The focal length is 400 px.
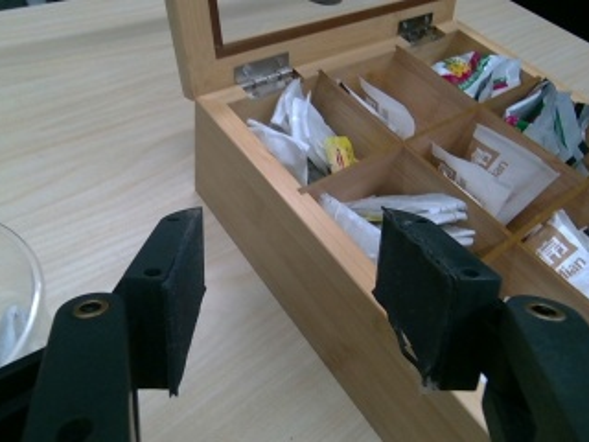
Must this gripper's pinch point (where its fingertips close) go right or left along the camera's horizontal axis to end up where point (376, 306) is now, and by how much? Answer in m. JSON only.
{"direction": "right", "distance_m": 0.031}

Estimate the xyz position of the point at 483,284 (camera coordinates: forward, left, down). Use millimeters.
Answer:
(75, -34, 11)

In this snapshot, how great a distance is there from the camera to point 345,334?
7.22 inches

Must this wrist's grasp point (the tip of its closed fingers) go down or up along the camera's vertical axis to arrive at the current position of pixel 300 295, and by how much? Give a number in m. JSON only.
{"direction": "down", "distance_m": 0.030}

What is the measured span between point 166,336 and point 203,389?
5.48 inches

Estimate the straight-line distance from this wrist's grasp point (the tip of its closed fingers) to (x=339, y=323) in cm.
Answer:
8.2

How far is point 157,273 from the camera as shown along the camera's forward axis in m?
0.07

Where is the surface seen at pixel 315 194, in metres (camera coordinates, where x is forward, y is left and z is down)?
(0.189, -0.009, -0.013)

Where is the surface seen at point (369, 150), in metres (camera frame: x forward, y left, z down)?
(0.236, -0.042, -0.041)

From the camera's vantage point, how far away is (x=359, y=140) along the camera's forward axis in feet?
0.79

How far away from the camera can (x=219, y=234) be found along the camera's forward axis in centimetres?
25.0

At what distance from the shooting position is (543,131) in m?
0.24

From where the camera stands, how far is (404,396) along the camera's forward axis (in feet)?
0.55

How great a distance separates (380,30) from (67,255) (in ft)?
0.81

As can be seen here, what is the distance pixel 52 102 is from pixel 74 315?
29.6cm

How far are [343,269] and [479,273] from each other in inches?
3.51

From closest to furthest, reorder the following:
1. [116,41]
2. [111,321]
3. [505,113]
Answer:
[111,321]
[505,113]
[116,41]

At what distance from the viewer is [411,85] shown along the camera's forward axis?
28.0 cm

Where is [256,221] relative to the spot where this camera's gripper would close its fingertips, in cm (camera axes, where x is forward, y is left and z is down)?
(9.7, 2.0, -0.7)

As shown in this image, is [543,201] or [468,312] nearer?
[468,312]

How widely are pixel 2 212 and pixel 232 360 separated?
0.551ft

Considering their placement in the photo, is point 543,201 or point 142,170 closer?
point 543,201

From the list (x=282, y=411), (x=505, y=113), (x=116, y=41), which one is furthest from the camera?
(x=116, y=41)

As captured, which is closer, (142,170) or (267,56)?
(267,56)

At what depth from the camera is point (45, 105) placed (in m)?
0.29

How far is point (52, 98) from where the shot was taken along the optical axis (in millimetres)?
297

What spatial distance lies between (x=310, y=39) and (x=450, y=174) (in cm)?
11.6
